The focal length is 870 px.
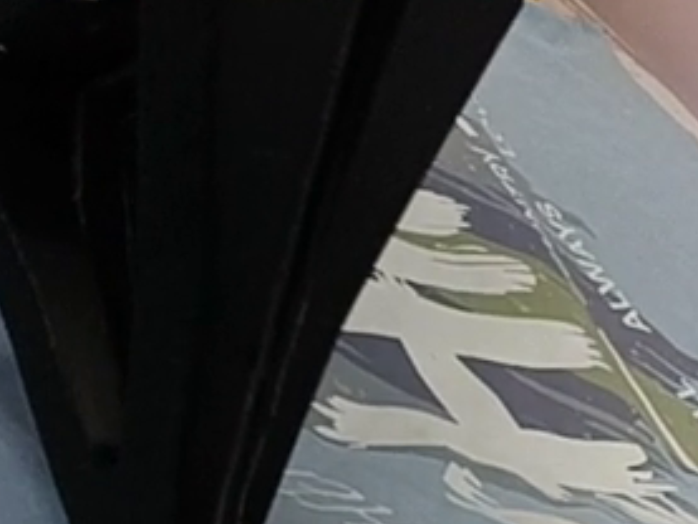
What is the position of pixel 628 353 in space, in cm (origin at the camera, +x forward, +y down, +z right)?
(28.0, 3.0, 9.4)

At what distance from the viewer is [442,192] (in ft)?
0.952

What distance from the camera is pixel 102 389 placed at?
0.090 meters

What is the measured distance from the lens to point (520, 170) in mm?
343

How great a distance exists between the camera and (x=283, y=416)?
86 mm

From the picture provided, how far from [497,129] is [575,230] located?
59 millimetres

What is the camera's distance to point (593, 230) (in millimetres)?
339

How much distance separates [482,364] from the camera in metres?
0.231

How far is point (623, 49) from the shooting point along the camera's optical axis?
0.656 m

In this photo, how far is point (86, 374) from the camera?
0.294 ft

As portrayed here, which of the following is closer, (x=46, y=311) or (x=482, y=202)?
(x=46, y=311)

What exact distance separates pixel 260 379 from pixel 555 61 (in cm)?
44.9

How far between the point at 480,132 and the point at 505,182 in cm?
3.2

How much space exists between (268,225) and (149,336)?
15 millimetres

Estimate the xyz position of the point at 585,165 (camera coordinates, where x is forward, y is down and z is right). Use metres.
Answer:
(0.393, -0.046, 0.109)

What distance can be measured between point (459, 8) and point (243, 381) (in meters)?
0.044

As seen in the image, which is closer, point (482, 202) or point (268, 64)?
point (268, 64)

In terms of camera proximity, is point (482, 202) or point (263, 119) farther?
point (482, 202)

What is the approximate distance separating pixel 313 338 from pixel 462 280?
176 mm

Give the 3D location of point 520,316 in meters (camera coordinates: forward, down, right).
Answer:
(0.260, 0.016, 0.052)

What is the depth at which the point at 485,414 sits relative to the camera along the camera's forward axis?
0.216 m
